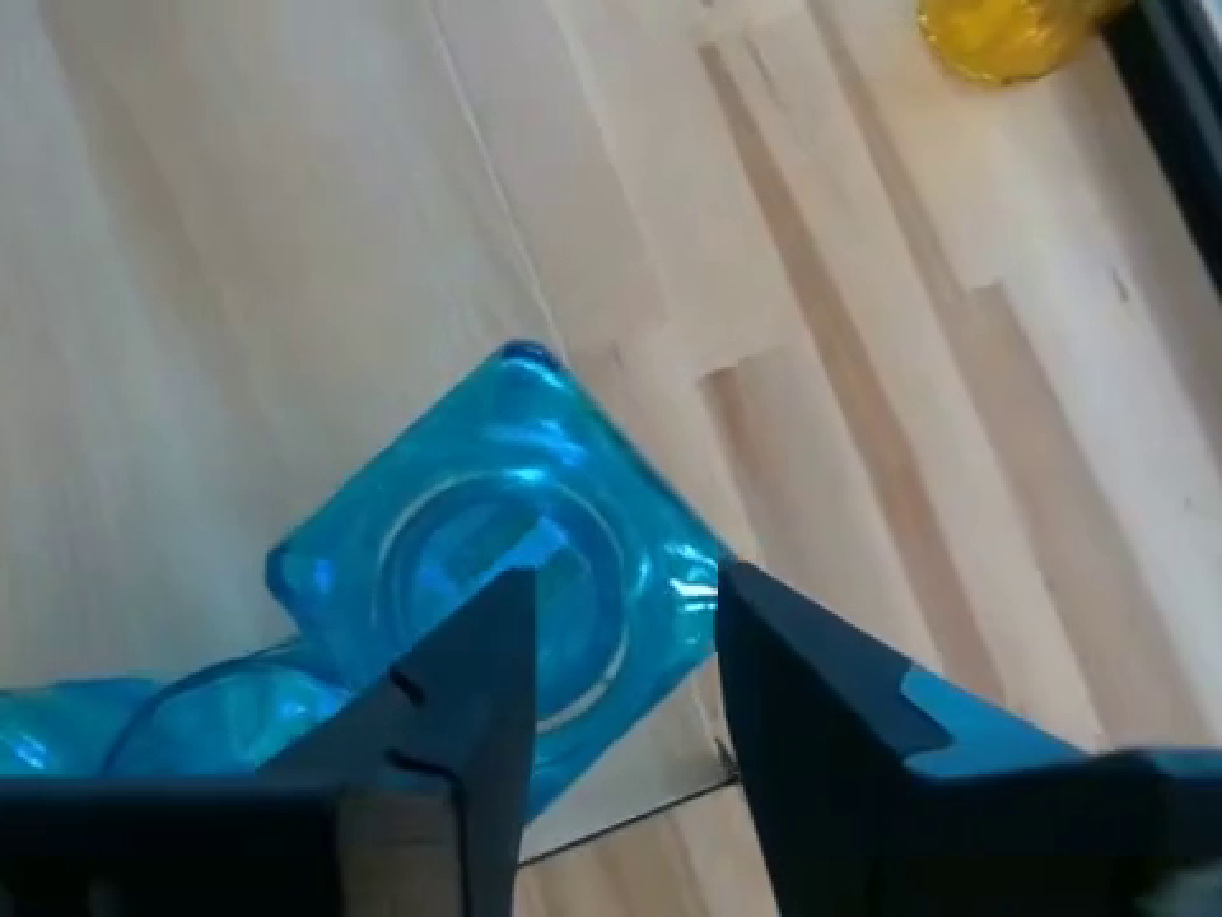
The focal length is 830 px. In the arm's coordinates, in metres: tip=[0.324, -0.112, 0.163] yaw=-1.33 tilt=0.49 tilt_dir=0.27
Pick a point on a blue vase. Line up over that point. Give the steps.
Blue vase: pixel (510, 485)
Where the gripper would land: (589, 582)
Error right in the image: about -0.018 m
Error up in the image: about 0.018 m
Image right, in the arm's axes = (cos(yaw), sin(yaw)) = (cos(-1.33), sin(-1.33)) = (0.238, -0.971)
Image up, in the arm's axes = (-sin(yaw), cos(yaw)) = (0.971, 0.238)
Move = error right * image right + error up * image up = -0.018 * (0.238, -0.971) + 0.018 * (0.971, 0.238) = (0.013, 0.022) m
Goal = tip + move = (0.324, -0.112) + (0.013, 0.022) = (0.337, -0.090) m
Length of the move = sqrt(0.013^2 + 0.022^2) = 0.026 m
Lined up before moving (within 0.02 m)? 0.026 >= 0.02, so no
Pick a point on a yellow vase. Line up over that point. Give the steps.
Yellow vase: pixel (1001, 39)
Where the gripper would land: (589, 582)
Error right in the image: about 0.140 m
Error up in the image: about 0.184 m
Image right, in the arm's axes = (cos(yaw), sin(yaw)) = (cos(-1.33), sin(-1.33)) = (0.238, -0.971)
Image up, in the arm's axes = (-sin(yaw), cos(yaw)) = (0.971, 0.238)
Move = error right * image right + error up * image up = 0.140 * (0.238, -0.971) + 0.184 * (0.971, 0.238) = (0.212, -0.092) m
Goal = tip + move = (0.324, -0.112) + (0.212, -0.092) = (0.536, -0.204) m
Length of the move = sqrt(0.212^2 + (-0.092)^2) = 0.231 m
Lined up before moving (within 0.02 m)? 0.231 >= 0.02, so no
